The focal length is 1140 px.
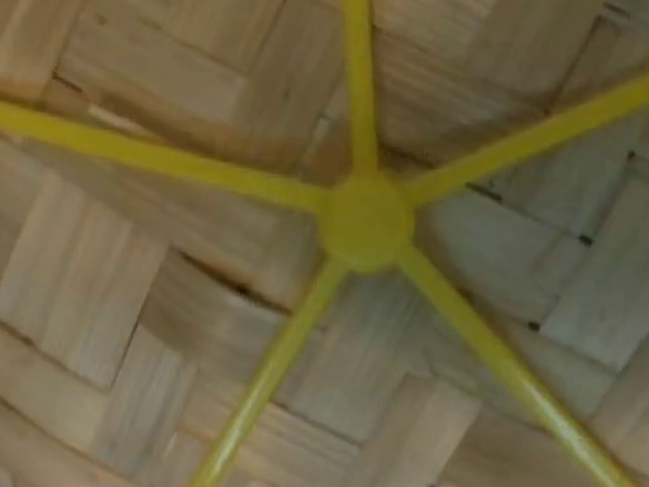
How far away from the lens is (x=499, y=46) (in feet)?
0.562

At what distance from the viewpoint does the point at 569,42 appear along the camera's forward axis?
171 mm

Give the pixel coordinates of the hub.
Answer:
(364,218)

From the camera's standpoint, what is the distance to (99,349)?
18.5 centimetres

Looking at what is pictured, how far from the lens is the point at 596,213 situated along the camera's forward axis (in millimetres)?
172
